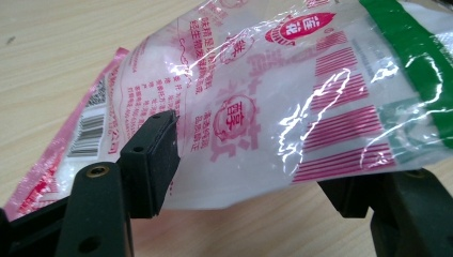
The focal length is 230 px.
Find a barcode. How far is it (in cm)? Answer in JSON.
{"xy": [87, 141], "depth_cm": 15.4}
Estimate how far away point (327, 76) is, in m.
0.071
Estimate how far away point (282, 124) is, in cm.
7.3
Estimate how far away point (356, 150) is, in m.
0.062
